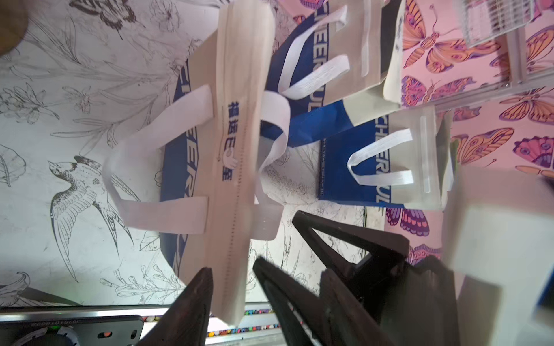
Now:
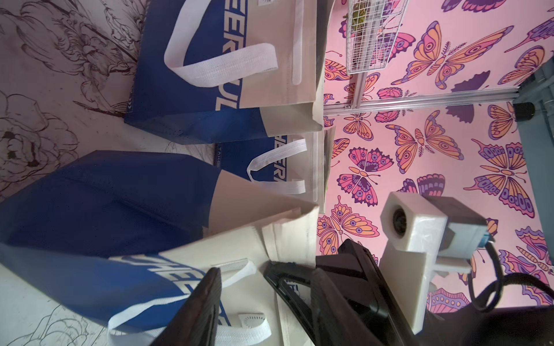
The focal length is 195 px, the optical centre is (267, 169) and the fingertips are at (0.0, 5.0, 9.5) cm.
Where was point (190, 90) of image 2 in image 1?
[293, 104]
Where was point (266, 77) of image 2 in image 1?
[342, 78]
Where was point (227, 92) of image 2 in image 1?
[315, 97]
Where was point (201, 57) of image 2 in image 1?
[299, 81]
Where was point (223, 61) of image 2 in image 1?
[310, 78]
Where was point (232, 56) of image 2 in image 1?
[316, 72]
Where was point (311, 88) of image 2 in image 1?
[376, 75]
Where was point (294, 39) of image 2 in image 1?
[362, 44]
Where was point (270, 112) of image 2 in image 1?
[352, 102]
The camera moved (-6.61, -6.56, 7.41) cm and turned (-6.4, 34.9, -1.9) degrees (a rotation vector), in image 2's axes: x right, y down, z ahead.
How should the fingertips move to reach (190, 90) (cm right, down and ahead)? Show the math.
Match in image 1: (293, 104)
Lens distortion: small
Corrected for the turn = (293, 104) rotated by (6.4, -34.9, 1.9) degrees = (167, 68)
Disparity in x = 167 - 190 = -23 px
Pixels from centre = 167 - 267 = -100 px
Depth = (focal length × move right - pixels from centre × move ahead) / disparity = (195 × (-6.61) - (-100) × 7.41) / (-23) = (-1288.95 - (-741)) / (-23) = -547.95 / (-23) = 23.8 cm
Right of the camera ≈ -9.4 cm
Down from the camera ≈ -9.1 cm
From the fingertips = (right, down, depth) - fingertips = (-9.4, -9.1, 23.8) - (0.0, 5.0, 9.5) = (-9.4, -14.1, 14.3) cm
Is that point where the fingertips would close? no
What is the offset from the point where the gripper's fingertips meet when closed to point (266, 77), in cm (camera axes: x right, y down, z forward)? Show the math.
Match in image 1: (342, 78)
Lens distortion: small
Corrected for the turn = (342, 78) rotated by (6.4, -34.9, 1.9) degrees = (223, 55)
Disparity in x = 223 - 266 = -43 px
Pixels from centre = 223 - 267 = -44 px
Depth = (focal length × move right - pixels from centre × move ahead) / disparity = (195 × (-6.61) - (-44) × 7.41) / (-43) = (-1288.95 - (-326.04)) / (-43) = -962.91 / (-43) = 22.4 cm
Right of the camera ≈ -0.1 cm
Down from the camera ≈ -10.0 cm
From the fingertips = (right, down, depth) - fingertips = (-0.1, -10.0, 22.4) - (0.0, 5.0, 9.5) = (-0.1, -15.0, 12.9) cm
Is that point where the fingertips would close? no
